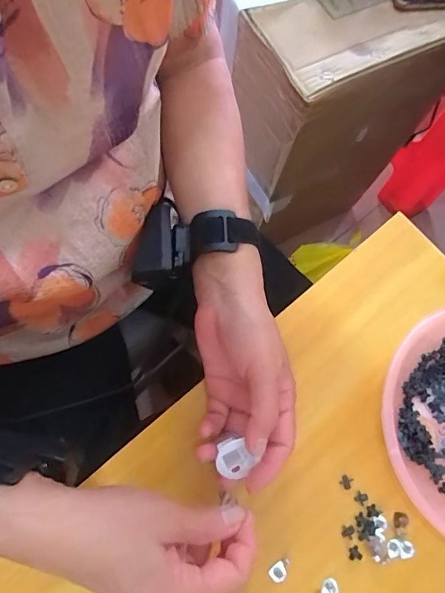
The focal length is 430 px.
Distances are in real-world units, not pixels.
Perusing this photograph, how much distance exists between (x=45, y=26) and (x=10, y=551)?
0.28 meters

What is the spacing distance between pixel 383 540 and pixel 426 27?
56.8 cm

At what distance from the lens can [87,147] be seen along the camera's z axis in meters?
0.28

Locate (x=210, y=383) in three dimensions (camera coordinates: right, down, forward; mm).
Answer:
(-10, 69, 338)

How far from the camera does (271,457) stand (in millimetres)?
309

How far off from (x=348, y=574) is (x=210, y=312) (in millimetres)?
225

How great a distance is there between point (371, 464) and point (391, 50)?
458mm

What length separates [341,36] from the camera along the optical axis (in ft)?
1.69

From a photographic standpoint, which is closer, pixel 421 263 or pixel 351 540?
pixel 351 540

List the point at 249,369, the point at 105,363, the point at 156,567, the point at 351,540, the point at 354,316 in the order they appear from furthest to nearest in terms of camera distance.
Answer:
the point at 105,363
the point at 354,316
the point at 351,540
the point at 249,369
the point at 156,567

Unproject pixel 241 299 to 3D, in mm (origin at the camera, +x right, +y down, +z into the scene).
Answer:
(14, 2, 313)

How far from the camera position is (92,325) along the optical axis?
16.09 inches

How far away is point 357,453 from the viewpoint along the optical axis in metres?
0.35

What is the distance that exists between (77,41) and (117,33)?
0.098 feet

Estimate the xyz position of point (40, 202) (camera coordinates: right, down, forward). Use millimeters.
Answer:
(-127, -65, 292)

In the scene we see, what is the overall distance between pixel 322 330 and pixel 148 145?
21.8 cm

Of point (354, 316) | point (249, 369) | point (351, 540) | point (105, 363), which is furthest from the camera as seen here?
point (105, 363)

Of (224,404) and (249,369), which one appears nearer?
(249,369)

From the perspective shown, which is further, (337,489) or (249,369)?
(337,489)

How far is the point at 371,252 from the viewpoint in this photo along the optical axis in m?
0.41

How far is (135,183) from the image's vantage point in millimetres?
339

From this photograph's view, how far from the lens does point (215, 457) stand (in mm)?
306

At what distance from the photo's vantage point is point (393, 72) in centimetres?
54.1
